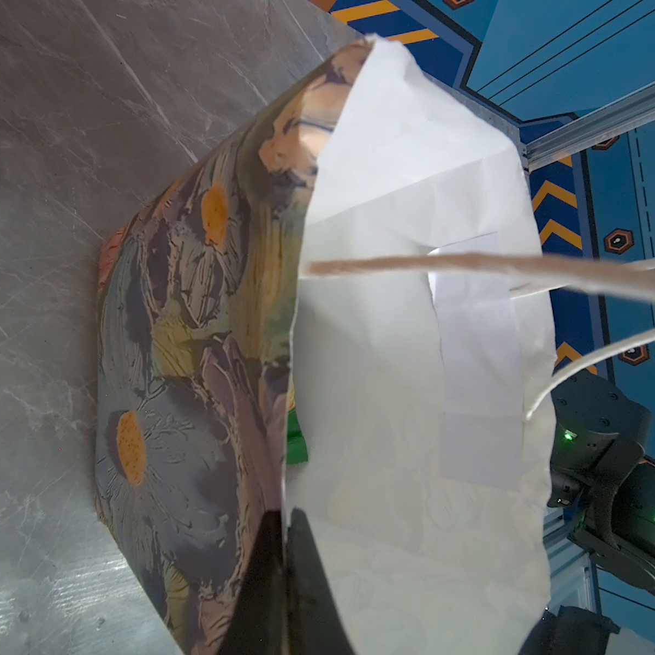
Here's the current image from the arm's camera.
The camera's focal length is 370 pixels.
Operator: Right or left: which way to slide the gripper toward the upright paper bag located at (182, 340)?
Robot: Left
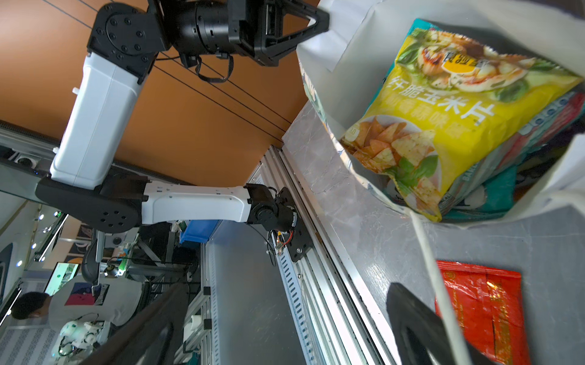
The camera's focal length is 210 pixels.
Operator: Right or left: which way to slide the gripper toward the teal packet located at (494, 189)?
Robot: Right
